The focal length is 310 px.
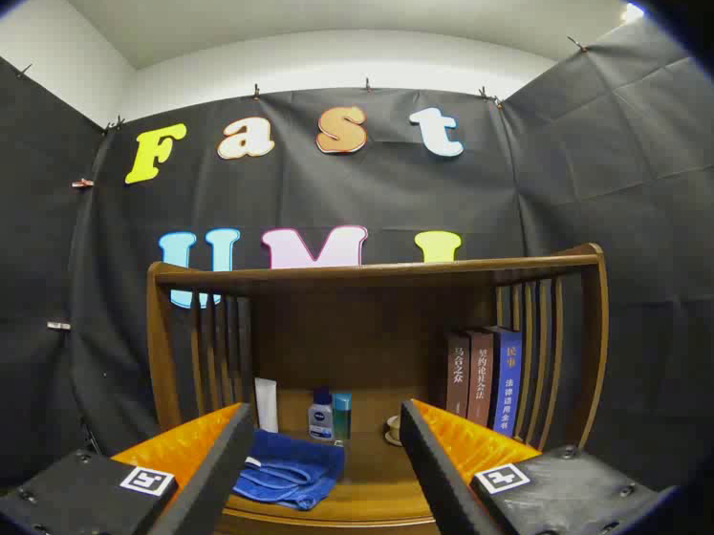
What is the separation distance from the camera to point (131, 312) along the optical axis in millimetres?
953

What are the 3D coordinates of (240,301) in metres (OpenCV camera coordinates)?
(-0.244, 0.081, 0.621)

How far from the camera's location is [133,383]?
928 mm

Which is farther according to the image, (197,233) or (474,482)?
(197,233)

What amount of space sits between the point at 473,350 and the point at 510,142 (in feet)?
4.106

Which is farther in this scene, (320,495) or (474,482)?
(320,495)

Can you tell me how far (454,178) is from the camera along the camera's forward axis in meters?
1.166

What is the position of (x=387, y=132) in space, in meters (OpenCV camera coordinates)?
(0.141, -0.657, 1.212)

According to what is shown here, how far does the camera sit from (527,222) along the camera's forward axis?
1118 mm

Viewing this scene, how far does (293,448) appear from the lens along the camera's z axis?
1.363 feet

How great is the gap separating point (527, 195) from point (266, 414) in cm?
128.6

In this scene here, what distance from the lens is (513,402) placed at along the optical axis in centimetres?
42.3

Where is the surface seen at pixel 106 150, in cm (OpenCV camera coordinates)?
(-123.1, -70.0, 108.3)

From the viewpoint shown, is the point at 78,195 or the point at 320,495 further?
the point at 78,195

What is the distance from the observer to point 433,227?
111.4cm

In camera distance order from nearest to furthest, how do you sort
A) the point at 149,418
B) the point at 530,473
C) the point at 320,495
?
the point at 530,473 < the point at 320,495 < the point at 149,418

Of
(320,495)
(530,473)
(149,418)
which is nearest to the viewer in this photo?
(530,473)

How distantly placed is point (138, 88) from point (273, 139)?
4.297 feet

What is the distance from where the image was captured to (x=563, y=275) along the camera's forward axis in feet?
1.250

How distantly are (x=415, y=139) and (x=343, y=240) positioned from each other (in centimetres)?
60.1

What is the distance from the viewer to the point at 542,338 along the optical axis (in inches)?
16.73

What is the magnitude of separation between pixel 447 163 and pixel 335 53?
3.616 ft

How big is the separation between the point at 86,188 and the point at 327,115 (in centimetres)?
117.6
